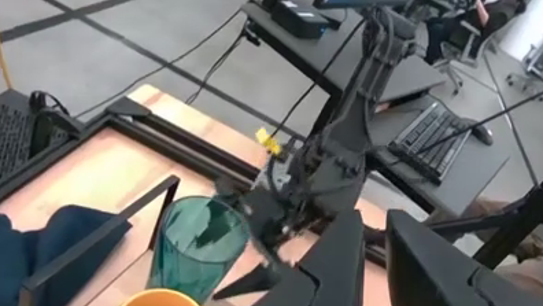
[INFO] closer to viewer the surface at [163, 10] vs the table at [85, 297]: The table at [85, 297]
